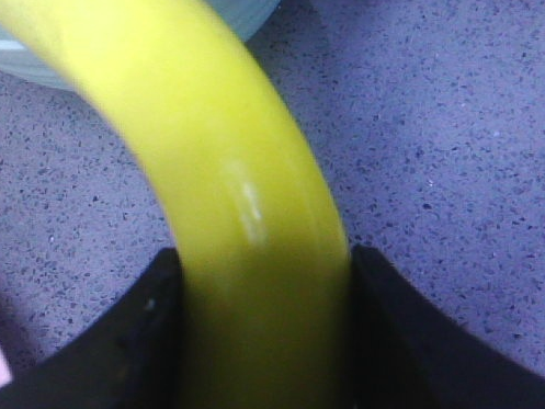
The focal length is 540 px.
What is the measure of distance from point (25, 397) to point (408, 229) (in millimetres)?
196

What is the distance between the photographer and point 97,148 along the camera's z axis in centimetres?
27.1

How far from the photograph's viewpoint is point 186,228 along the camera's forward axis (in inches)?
3.83

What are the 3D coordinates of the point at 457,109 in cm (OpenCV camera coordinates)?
(8.7, -4.5, 25.3)

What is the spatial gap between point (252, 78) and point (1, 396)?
66 mm

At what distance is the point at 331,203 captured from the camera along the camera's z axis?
0.103 metres

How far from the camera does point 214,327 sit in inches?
3.70

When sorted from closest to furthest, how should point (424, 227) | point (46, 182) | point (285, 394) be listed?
point (285, 394), point (424, 227), point (46, 182)

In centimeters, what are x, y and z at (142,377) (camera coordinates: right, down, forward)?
(-1.7, 2.2, 7.1)

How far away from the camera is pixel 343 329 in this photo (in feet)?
0.330

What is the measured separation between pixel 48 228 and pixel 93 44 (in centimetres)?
18.0

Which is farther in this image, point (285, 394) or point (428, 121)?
point (428, 121)

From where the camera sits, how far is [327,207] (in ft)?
0.332

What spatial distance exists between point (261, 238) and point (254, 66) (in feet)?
0.117

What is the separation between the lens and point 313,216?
9.7cm

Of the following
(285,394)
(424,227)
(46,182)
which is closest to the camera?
(285,394)

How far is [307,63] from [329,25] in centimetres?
2.5

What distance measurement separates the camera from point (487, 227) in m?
0.234

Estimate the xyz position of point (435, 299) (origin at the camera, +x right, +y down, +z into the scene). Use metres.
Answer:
(0.067, 0.039, 0.227)

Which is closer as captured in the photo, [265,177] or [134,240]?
[265,177]

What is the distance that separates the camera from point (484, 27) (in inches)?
10.46

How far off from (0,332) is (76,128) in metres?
0.102
